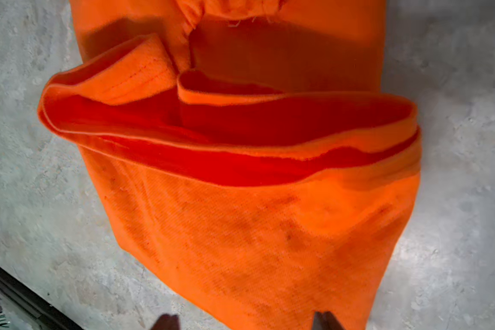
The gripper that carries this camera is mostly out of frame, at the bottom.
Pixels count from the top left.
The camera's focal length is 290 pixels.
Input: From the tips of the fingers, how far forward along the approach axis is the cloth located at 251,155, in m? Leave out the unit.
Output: 0.055
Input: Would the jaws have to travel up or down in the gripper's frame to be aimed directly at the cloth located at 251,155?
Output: up
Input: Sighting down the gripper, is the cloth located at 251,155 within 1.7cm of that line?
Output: No
